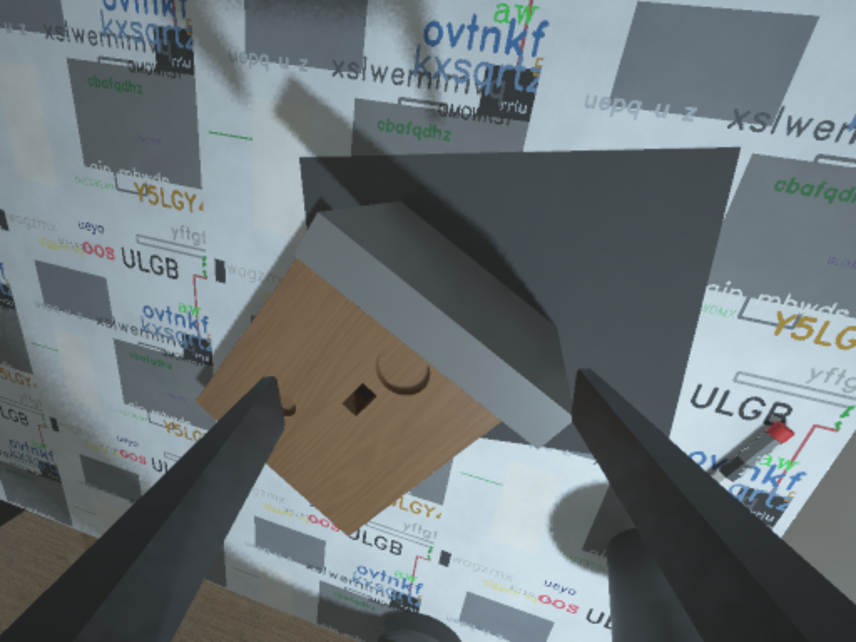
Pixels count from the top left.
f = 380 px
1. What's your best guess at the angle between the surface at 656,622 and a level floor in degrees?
~83°
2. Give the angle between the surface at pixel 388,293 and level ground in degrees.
~0°
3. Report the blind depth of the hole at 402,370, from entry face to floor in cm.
~0.7 cm
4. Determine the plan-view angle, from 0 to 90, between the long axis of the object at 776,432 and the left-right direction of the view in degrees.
~61°
